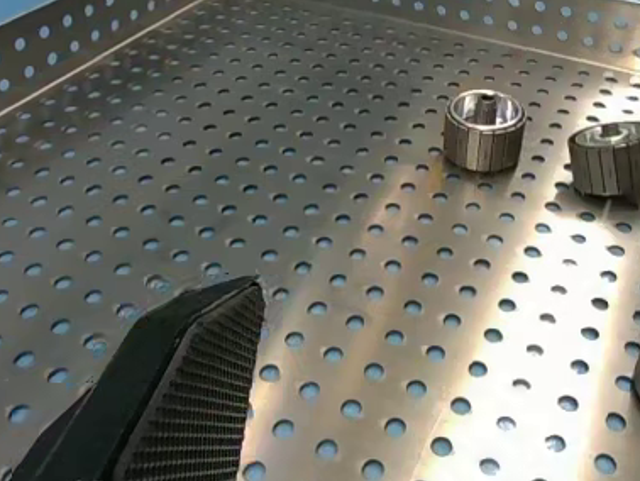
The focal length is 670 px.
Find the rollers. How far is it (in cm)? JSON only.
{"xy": [485, 129], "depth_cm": 27.4}
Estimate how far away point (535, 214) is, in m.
0.272
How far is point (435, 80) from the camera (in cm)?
35.1
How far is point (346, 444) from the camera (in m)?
0.195
